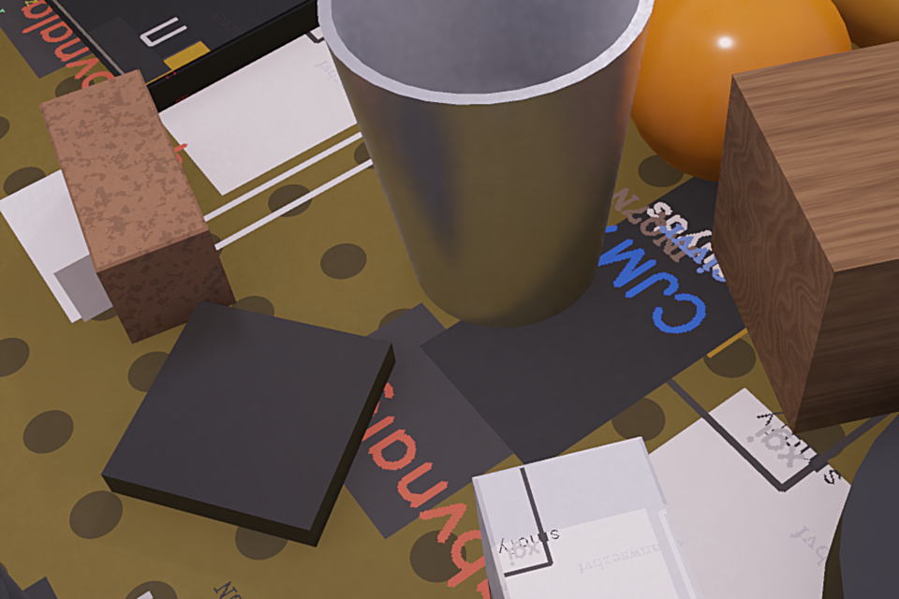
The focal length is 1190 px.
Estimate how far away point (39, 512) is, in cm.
29.5
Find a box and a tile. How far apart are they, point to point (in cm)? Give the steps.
Box: pixel (135, 206), depth ≈ 31.3 cm
Tile: pixel (253, 421), depth ≈ 29.5 cm
Difference across the image ≈ 6.5 cm
Depth difference = 31.3 − 29.5 = 1.8 cm
Straight-line distance = √(difference across the image² + depth difference²) = √(6.5² + 1.8²) = 6.7 cm
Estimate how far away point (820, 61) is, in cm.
27.9
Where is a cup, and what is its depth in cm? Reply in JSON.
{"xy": [496, 159], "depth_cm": 25.5}
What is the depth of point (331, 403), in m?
0.297
